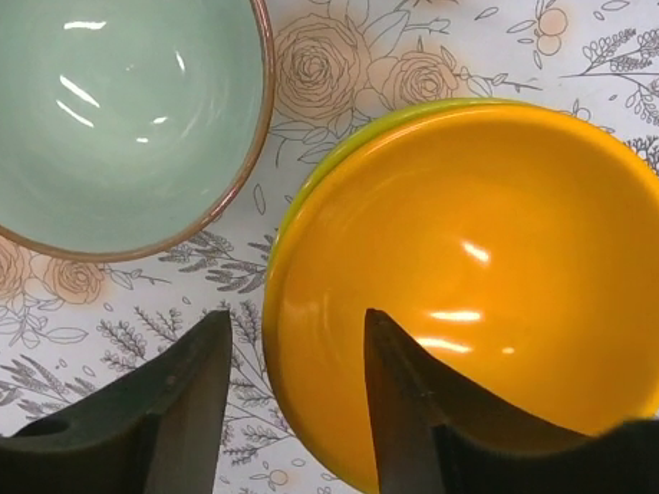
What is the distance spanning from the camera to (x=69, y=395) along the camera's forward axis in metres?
0.269

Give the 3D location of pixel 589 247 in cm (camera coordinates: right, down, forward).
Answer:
(7.4, 0.0, 16.5)

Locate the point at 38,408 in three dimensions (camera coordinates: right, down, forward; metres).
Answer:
(-0.146, 0.081, 0.273)

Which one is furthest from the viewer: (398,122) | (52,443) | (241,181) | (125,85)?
(125,85)

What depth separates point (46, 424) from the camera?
73mm

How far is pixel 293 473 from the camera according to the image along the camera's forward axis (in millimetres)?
276

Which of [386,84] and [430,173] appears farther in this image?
[386,84]

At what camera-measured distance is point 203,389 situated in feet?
0.330

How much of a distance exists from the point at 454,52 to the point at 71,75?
14.1 cm

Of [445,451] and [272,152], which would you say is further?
[272,152]

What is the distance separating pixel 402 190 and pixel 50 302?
18.2 centimetres

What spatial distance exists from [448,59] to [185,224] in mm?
117

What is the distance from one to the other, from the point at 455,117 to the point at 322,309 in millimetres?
63

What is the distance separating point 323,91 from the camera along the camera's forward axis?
0.221 metres

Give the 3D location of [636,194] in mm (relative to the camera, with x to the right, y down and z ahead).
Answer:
(75, -13, 141)

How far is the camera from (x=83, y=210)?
7.56 inches

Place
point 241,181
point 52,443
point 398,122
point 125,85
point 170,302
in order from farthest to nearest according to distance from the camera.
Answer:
point 170,302 > point 125,85 > point 241,181 > point 398,122 > point 52,443

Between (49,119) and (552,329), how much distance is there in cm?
18.6

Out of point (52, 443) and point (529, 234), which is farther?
point (529, 234)

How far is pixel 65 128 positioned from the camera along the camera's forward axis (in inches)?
7.93

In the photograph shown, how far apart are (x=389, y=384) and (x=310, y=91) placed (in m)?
0.149

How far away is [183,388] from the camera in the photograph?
89 mm

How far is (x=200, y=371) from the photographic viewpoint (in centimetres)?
9.8
